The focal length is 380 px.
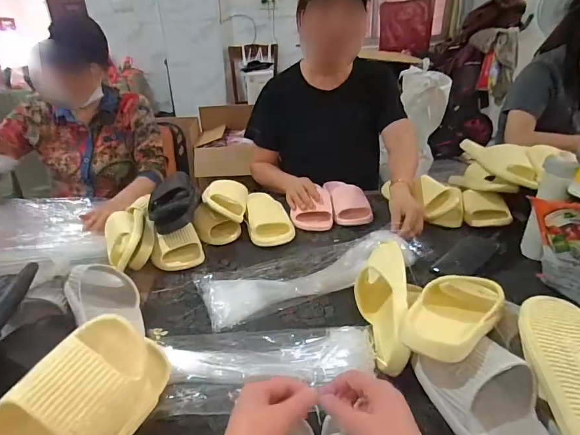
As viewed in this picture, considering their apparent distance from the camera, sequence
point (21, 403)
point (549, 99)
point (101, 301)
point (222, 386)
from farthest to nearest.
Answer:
point (549, 99) > point (101, 301) > point (222, 386) > point (21, 403)

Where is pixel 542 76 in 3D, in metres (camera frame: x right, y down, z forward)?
(0.785, -0.440, 1.219)

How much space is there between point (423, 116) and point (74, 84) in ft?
6.878

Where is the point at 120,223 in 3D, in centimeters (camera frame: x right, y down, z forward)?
(-34.2, 1.1, 75.5)

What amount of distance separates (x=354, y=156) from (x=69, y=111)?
0.902 metres

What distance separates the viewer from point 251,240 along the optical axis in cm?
87.7

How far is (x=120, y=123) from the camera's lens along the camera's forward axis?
121.0 centimetres

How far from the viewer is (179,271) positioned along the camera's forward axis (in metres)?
0.790

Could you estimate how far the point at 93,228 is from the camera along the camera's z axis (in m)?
0.929

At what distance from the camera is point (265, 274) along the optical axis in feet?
2.468

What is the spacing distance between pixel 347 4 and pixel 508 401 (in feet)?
2.951

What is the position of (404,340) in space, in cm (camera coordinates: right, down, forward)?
(14.1, 15.3, 47.7)

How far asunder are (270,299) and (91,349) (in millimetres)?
334

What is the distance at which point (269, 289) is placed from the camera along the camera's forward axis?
2.304 feet

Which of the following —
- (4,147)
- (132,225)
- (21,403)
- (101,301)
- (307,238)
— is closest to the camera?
(21,403)

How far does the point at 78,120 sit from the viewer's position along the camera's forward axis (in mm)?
1185

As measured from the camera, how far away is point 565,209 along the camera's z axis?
650 millimetres

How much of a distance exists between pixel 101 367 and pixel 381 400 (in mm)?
288

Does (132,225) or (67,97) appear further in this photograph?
(67,97)

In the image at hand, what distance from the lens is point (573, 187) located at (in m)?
0.722

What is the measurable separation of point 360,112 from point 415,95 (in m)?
1.514

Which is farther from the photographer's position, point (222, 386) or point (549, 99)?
point (549, 99)

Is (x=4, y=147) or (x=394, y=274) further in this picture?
(x=4, y=147)
